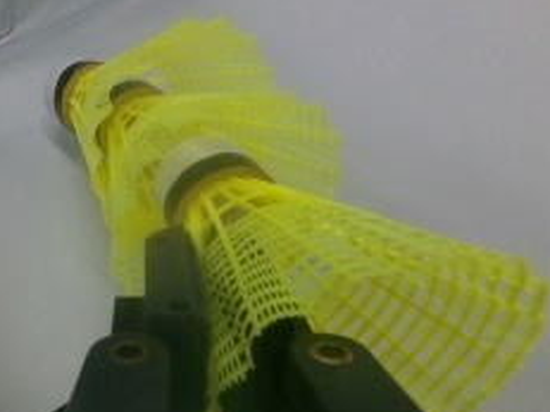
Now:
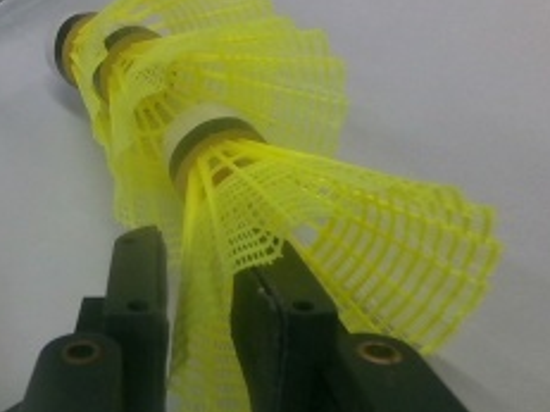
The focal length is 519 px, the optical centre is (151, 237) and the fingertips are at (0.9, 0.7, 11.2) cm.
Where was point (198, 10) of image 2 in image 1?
[200, 70]
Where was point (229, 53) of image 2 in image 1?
[231, 116]
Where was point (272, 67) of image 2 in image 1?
[272, 133]
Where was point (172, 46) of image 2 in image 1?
[177, 109]
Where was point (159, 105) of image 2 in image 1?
[159, 161]
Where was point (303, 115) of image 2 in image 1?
[296, 179]
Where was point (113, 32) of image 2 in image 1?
[116, 84]
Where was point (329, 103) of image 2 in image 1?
[324, 171]
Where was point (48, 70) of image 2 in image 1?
[46, 111]
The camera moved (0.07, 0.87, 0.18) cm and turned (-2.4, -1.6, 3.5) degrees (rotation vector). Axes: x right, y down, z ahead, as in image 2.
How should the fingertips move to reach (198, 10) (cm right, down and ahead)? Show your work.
In image 1: (200, 70)
Lens distortion: small
With the camera's turn undone = (200, 70) rotated by (2.4, 1.6, -3.5) degrees = (204, 42)
Shift in y = 42 - 10 = 32 px
Pixels from centre = 42 - 237 = -195 px
Depth = (focal length * move down - pixels from centre * move ahead) / shift = (519 * 0.87 - (-195) * 0.18) / 32 = (451.53 - (-35.1)) / 32 = 486.63 / 32 = 15.2 cm
Right of the camera = (x - centre x) * depth / focal length = (198 - 151) * 15.2 / 519 = 1.4 cm
Down from the camera = (y - centre y) * depth / focal length = (10 - 237) * 15.2 / 519 = -6.6 cm
Offset = (right, down, depth) - fingertips = (1.4, -6.6, 15.2) - (0.9, 0.7, 11.2) = (0.5, -7.3, 4.0) cm
Between the fingers? no
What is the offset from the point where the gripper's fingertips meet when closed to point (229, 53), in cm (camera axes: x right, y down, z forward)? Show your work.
In image 1: (231, 116)
Lens distortion: small
With the camera's turn undone = (231, 116) rotated by (2.4, 1.6, -3.5) degrees = (239, 87)
Shift in y = 87 - 53 = 34 px
Pixels from centre = 87 - 237 = -150 px
Depth = (focal length * move down - pixels from centre * move ahead) / shift = (519 * 0.87 - (-150) * 0.18) / 34 = (451.53 - (-27)) / 34 = 478.53 / 34 = 14.1 cm
Right of the camera = (x - centre x) * depth / focal length = (229 - 151) * 14.1 / 519 = 2.1 cm
Down from the camera = (y - centre y) * depth / focal length = (53 - 237) * 14.1 / 519 = -5.0 cm
Offset = (right, down, depth) - fingertips = (2.1, -5.0, 14.1) - (0.9, 0.7, 11.2) = (1.2, -5.7, 2.9) cm
Between the fingers? no
